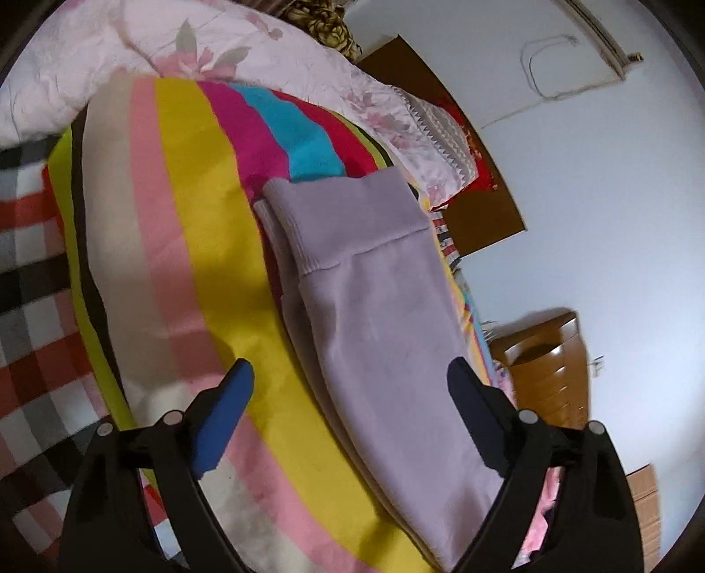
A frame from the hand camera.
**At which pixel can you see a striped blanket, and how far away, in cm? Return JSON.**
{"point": [190, 247], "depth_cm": 11.6}

